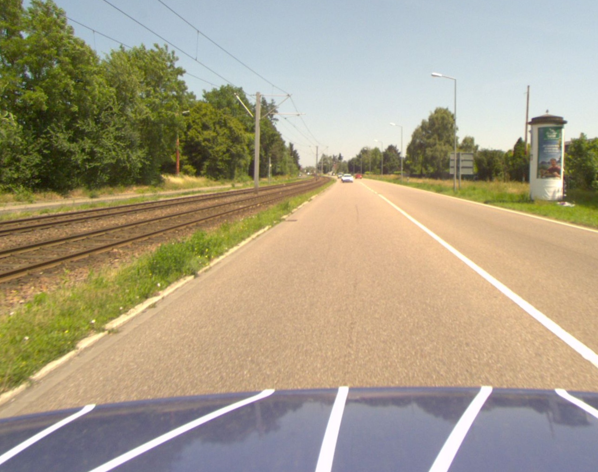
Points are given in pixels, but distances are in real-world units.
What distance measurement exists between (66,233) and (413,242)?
9.39m

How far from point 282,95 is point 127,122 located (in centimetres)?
1119

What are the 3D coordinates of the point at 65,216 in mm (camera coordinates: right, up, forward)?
(-7741, 756, 15287)

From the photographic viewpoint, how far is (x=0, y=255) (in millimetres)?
9419

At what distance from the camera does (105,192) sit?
30.4 metres

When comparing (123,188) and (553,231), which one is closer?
(553,231)

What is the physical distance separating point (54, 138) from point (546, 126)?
2553 centimetres

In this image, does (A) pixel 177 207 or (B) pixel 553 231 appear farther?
(A) pixel 177 207

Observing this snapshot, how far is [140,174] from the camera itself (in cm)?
3695

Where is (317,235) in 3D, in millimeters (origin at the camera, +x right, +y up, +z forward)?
(591, 53, 11694)

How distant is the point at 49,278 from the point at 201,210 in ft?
39.4

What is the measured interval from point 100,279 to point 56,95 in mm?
20747

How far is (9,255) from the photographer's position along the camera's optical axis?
9517 millimetres

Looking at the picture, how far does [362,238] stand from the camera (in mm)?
10892

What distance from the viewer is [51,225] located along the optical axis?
556 inches

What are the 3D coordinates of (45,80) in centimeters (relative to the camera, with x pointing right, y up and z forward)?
(-1395, 878, 2429)

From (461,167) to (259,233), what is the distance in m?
26.3

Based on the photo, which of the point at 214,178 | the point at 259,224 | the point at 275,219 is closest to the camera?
the point at 259,224

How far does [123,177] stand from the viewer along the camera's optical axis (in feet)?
111

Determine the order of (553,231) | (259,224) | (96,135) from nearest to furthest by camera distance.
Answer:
(553,231)
(259,224)
(96,135)

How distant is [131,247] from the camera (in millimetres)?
10030

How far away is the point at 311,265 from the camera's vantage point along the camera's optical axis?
7.97 m

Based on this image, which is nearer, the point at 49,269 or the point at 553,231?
the point at 49,269
